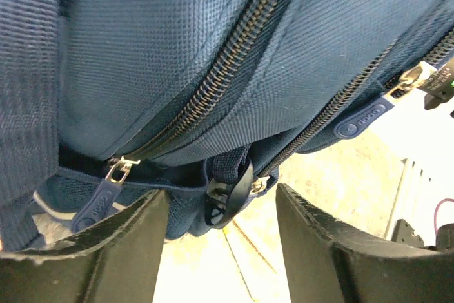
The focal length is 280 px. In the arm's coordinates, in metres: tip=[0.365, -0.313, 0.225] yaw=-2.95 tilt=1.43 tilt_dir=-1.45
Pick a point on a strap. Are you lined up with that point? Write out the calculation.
Strap: at (8, 48)
Going straight down, the gripper lands at: (222, 190)
Gap right in the picture ≈ -0.090 m
Gap up in the picture ≈ 0.005 m
Picture right, in the arm's axes = (cos(yaw), sin(yaw)) = (cos(-2.95), sin(-2.95)) = (-0.982, -0.190)
Picture up, in the arm's axes = (-sin(yaw), cos(yaw)) = (0.190, -0.982)
Move = gap right · picture right + gap up · picture up = -0.090 · (-0.982, -0.190) + 0.005 · (0.190, -0.982) = (0.089, 0.012) m
New position = tip + move = (0.365, -0.313) + (0.089, 0.012) = (0.454, -0.301) m
Distance to move = √(0.089² + 0.012²) = 0.090 m
Lined up (within 0.02 m)? 0.090 ≥ 0.02, so no
